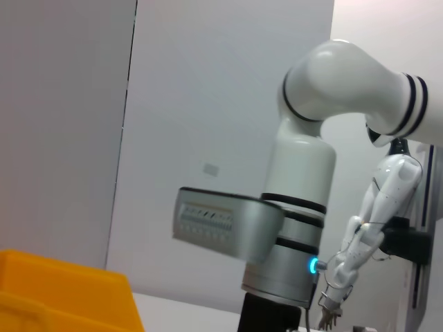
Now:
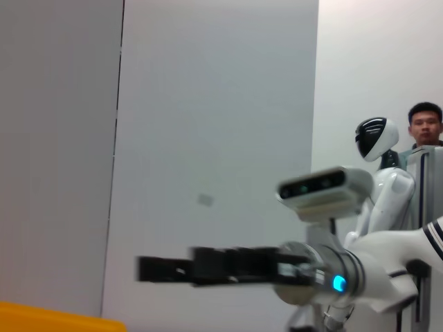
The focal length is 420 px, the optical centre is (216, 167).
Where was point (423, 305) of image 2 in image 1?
[421, 292]
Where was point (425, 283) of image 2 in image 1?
[424, 270]
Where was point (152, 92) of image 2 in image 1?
[165, 60]
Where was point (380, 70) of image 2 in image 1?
[396, 56]
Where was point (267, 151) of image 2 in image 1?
[275, 125]
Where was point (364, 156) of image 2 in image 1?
[373, 141]
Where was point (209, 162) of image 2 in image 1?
[217, 133]
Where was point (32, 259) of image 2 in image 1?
[40, 213]
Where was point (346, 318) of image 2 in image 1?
[343, 299]
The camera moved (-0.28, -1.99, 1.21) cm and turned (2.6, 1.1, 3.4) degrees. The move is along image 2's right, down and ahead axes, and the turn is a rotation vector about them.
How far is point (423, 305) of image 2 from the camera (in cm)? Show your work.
Match in image 1: (421, 292)
Lens distortion: small
Without the rotation = (421, 292) rotated by (-2.6, -1.1, -3.4) degrees = (422, 299)
Shift in y = 299 - 305 = -6 px, too small to triangulate
Depth ~ 184.0 cm
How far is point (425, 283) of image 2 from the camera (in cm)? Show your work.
Match in image 1: (424, 270)
Lens distortion: small
Without the rotation = (424, 270) rotated by (-2.6, -1.1, -3.4) degrees = (423, 277)
Shift in y = 277 - 283 = -6 px, too small to triangulate
Depth ~ 184.0 cm
